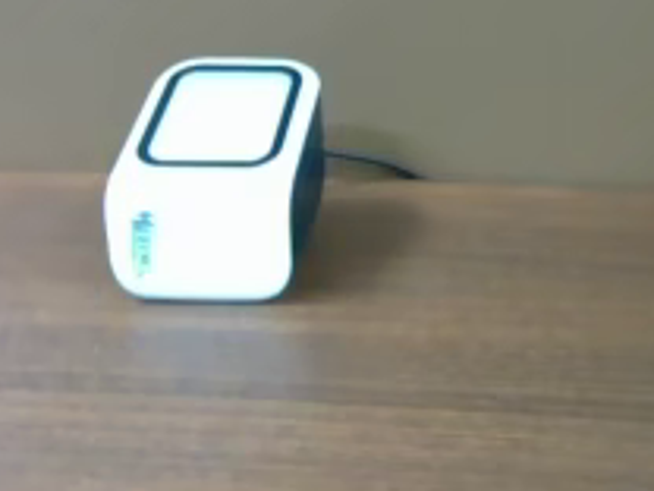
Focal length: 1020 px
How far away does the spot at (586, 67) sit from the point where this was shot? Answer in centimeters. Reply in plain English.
Seen from the camera, the spot at (586, 67) lies at a depth of 59.6 cm.
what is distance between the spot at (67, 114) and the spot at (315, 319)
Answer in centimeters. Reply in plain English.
A straight line from the spot at (67, 114) to the spot at (315, 319) would be 26.6 cm long.
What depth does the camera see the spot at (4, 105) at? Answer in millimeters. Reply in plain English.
The spot at (4, 105) is at a depth of 702 mm.
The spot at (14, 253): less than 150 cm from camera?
yes
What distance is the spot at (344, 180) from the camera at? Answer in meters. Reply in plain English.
The z-distance from the camera to the spot at (344, 180) is 0.660 m.
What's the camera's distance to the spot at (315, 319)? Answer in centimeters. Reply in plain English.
The spot at (315, 319) lies at roughly 51.1 cm from the camera.
